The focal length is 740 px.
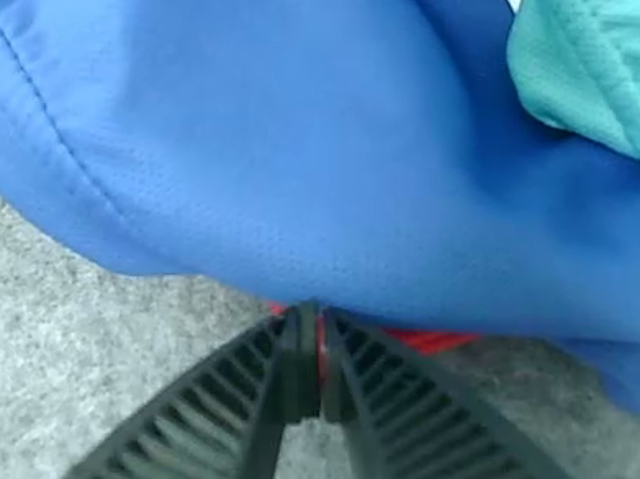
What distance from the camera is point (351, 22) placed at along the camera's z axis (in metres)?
0.123

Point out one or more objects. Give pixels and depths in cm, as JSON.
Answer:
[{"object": "blue shirt", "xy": [246, 84], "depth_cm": 12.1}]

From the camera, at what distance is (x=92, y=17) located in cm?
12.1

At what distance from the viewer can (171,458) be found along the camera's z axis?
91mm

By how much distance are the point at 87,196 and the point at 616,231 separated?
0.295ft

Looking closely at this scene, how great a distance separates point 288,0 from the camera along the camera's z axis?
0.123m

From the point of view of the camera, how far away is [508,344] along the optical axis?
153mm

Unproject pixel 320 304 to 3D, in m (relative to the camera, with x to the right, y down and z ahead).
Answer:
(0.000, 0.011, 0.126)

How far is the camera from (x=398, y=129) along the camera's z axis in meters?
0.127

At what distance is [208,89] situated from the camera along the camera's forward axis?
0.121m

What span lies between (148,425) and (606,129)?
0.092 meters

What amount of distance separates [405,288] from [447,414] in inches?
1.29

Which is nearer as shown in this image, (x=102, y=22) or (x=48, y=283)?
(x=102, y=22)

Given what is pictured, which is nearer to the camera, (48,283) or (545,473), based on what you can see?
(545,473)

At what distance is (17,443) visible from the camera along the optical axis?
15.3 centimetres

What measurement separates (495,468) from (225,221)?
0.192 ft

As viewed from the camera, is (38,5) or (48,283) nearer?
(38,5)

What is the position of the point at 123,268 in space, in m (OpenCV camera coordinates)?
(-0.038, 0.006, 0.148)
